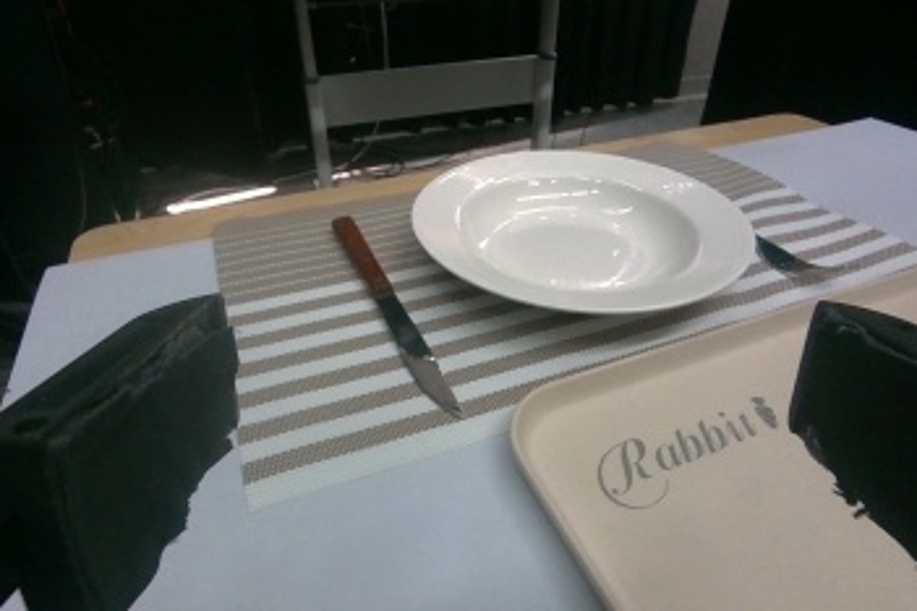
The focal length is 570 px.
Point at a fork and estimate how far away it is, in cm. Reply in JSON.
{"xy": [777, 257], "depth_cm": 38.6}
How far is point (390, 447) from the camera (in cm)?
25.5
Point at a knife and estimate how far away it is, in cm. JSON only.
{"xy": [416, 351], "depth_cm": 30.6}
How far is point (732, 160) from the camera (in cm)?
52.6
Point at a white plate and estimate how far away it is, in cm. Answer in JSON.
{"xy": [581, 231], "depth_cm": 40.3}
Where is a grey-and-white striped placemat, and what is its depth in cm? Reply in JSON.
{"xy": [343, 421], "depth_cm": 26.8}
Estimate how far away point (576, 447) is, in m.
0.252
